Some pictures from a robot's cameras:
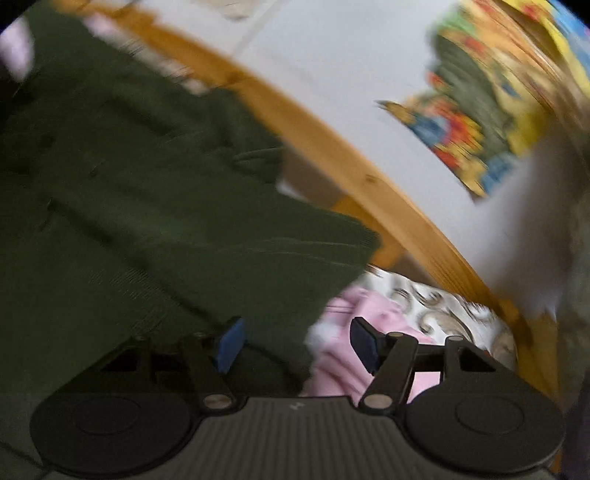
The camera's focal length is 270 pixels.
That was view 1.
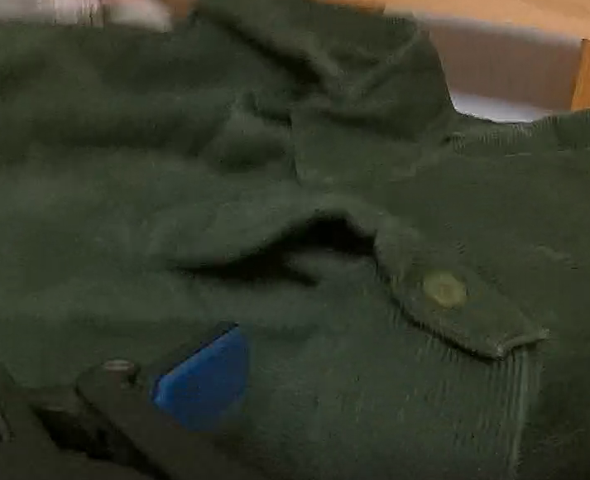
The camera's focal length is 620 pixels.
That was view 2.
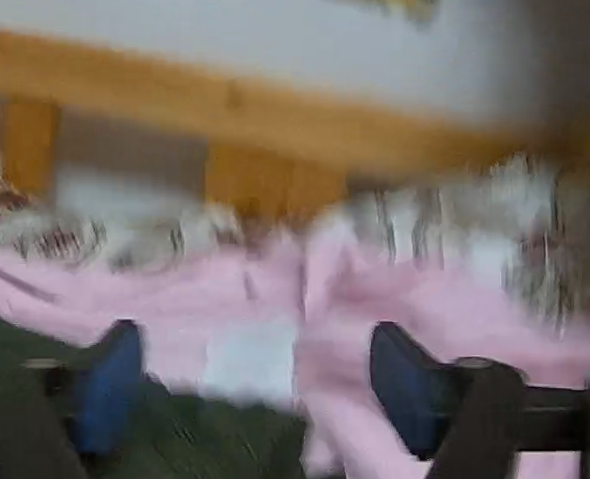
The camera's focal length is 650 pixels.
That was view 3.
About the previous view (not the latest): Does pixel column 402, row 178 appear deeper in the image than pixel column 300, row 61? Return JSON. {"estimate": false}
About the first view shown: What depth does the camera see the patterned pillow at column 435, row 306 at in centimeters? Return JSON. {"estimate_cm": 25}
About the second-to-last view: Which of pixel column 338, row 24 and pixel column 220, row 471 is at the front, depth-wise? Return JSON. {"estimate": "pixel column 220, row 471"}
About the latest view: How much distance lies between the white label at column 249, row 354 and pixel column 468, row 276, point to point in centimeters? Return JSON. {"estimate_cm": 14}
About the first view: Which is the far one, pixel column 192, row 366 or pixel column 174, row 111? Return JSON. {"estimate": "pixel column 174, row 111"}
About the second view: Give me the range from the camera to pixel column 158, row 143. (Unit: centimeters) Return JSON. {"estimate_cm": 34}
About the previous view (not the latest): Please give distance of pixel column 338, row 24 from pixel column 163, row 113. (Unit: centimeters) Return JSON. {"estimate_cm": 12}
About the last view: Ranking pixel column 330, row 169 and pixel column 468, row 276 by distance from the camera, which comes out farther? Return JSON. {"estimate": "pixel column 330, row 169"}
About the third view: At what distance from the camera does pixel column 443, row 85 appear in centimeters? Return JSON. {"estimate_cm": 60}
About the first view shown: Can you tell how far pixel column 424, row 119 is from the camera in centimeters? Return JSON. {"estimate_cm": 39}
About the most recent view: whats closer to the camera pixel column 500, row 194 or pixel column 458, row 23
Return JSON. {"estimate": "pixel column 500, row 194"}
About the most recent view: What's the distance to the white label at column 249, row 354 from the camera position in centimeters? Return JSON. {"estimate_cm": 36}
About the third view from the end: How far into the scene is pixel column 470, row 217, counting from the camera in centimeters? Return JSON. {"estimate_cm": 40}
